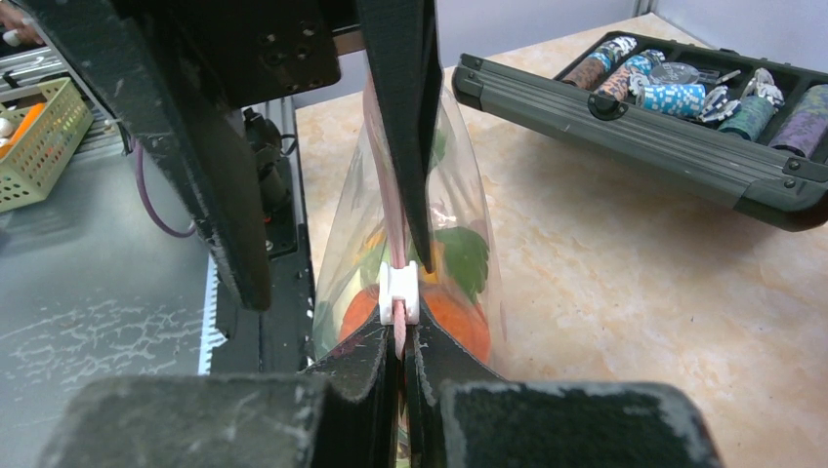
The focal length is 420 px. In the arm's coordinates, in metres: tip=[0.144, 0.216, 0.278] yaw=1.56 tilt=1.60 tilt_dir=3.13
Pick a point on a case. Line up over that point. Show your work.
Case: at (751, 177)
Going straight down, the gripper lands at: (403, 295)
Gap right in the picture ≈ 0.230 m
Gap up in the picture ≈ 0.141 m
Picture right, in the arm's axes = (cos(yaw), sin(yaw)) = (cos(1.56), sin(1.56)) = (0.011, 1.000)
Picture up, in the arm's axes = (-sin(yaw), cos(yaw)) = (-1.000, 0.011)
Move = gap right × picture right + gap up × picture up = 0.230 × (0.011, 1.000) + 0.141 × (-1.000, 0.011) = (-0.138, 0.232) m
New position = tip + move = (0.144, 0.216) + (-0.138, 0.232) = (0.006, 0.448) m
Distance to move = √((-0.138)² + 0.232²) = 0.270 m
Lined up before the move (within 0.02 m)? 0.270 ≥ 0.02, so no
